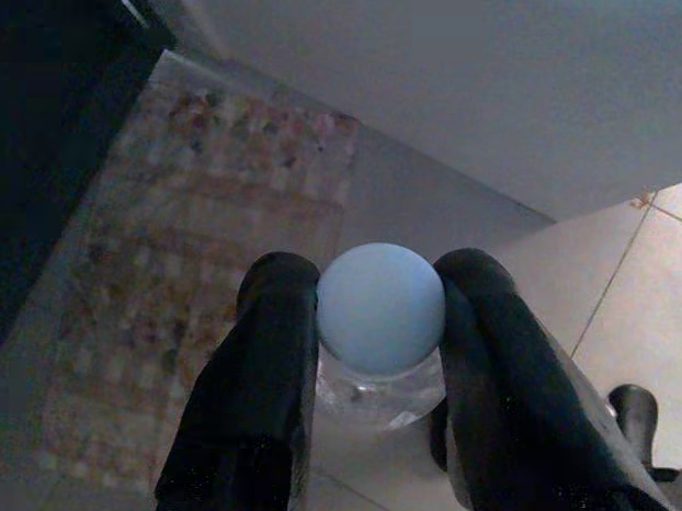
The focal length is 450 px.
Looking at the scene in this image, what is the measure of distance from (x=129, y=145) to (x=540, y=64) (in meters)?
0.61

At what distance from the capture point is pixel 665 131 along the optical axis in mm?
332

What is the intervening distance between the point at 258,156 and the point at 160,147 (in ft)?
0.52

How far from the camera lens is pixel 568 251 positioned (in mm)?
640

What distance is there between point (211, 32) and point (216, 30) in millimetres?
14

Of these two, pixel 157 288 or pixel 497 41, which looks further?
pixel 157 288

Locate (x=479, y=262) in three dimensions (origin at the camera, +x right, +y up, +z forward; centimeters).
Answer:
(2.9, -0.1, 9.1)

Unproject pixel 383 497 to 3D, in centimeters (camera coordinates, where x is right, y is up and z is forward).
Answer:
(6.2, -35.6, 65.0)

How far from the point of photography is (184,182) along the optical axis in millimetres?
694

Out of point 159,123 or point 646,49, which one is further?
point 159,123

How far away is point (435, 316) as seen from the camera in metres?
0.09

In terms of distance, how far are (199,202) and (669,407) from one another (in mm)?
751

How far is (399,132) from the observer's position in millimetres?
636

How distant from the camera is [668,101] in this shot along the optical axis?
0.30 m

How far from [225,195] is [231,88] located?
172mm

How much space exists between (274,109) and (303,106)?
0.147 ft

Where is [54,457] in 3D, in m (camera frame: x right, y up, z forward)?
(-0.439, -0.310, 0.678)

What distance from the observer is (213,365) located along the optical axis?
0.07 metres

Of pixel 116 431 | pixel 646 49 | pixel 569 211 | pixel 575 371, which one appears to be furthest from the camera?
pixel 116 431

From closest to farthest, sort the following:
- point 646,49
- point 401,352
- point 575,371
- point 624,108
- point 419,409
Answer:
point 575,371, point 401,352, point 419,409, point 646,49, point 624,108

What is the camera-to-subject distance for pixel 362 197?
2.210ft

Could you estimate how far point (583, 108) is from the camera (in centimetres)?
35.7
